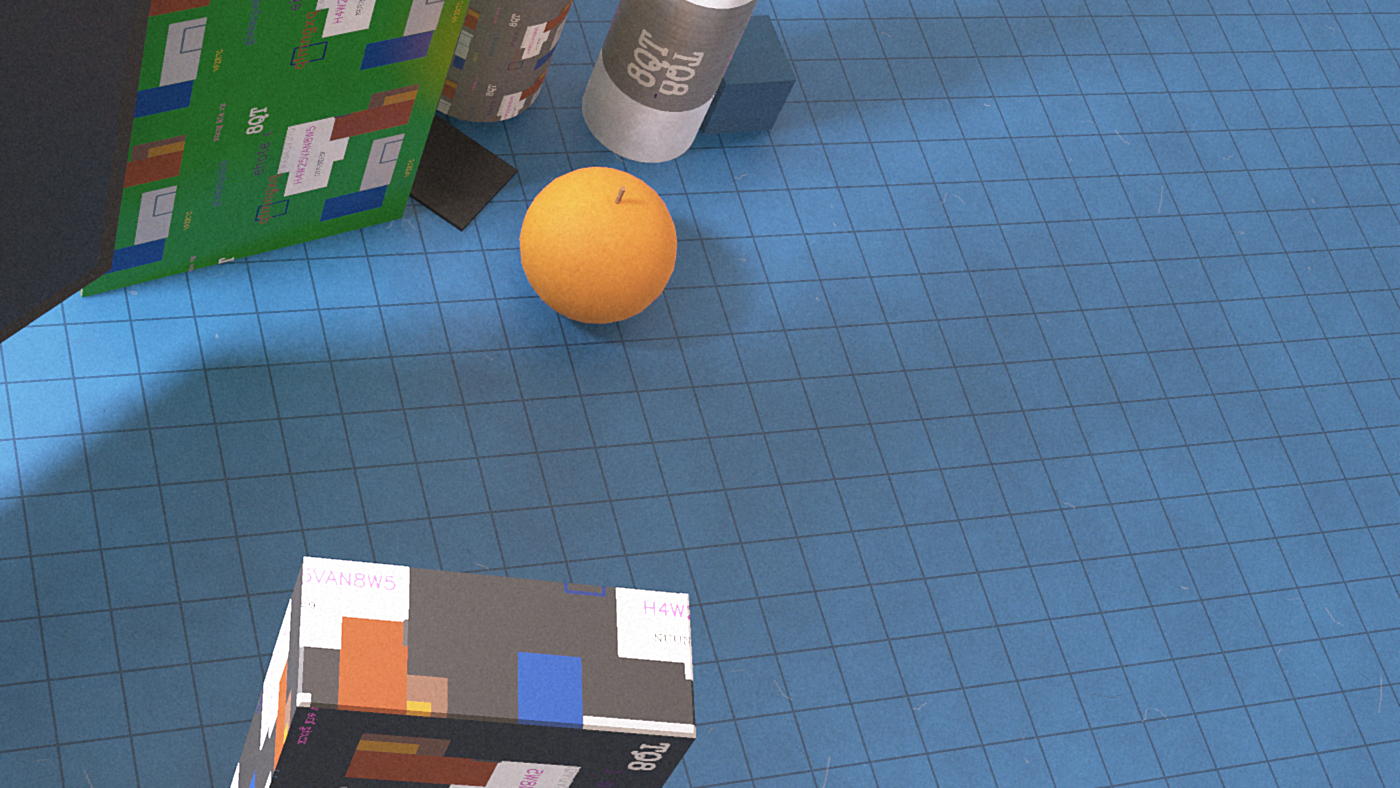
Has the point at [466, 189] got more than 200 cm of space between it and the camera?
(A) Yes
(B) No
B
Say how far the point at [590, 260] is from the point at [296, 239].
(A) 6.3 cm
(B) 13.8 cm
B
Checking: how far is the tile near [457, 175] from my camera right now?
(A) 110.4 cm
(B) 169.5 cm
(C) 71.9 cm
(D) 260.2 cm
A
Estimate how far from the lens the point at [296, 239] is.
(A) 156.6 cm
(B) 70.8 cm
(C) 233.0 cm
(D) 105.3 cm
D
